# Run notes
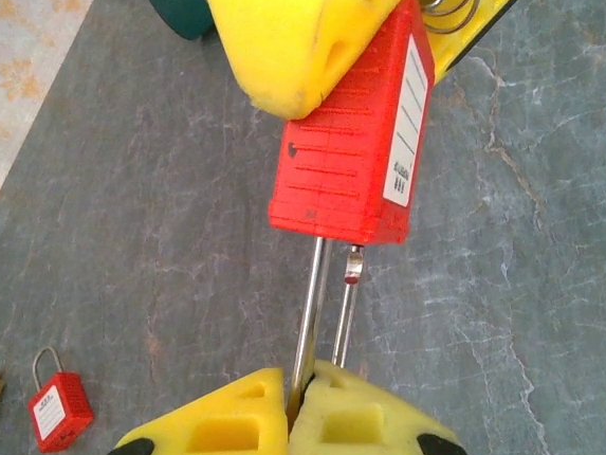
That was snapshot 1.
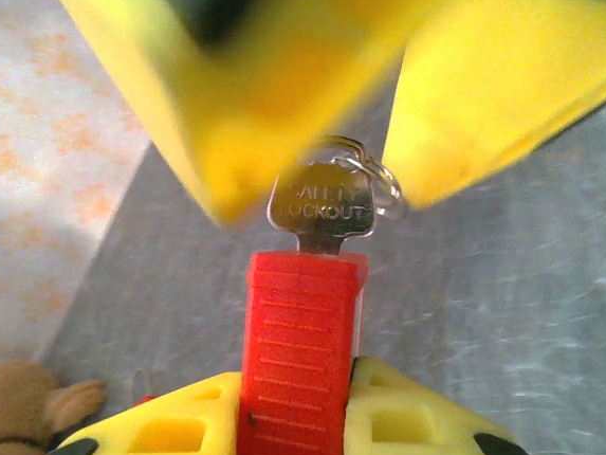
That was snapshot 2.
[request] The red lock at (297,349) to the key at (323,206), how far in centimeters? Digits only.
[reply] 2.8
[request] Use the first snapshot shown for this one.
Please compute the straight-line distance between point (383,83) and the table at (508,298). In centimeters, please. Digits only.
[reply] 19.0
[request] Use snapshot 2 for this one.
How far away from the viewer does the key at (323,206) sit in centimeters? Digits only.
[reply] 8.2
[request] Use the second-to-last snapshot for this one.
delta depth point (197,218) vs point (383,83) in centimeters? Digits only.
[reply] 27.2
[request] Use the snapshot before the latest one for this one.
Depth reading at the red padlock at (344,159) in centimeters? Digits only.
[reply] 7.5
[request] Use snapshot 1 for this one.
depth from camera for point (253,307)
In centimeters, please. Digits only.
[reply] 29.1
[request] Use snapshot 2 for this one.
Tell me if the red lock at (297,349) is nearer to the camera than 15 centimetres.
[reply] yes
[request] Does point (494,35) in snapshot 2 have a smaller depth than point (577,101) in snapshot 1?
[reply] yes
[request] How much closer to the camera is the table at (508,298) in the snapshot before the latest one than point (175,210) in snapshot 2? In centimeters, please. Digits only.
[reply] 26.3
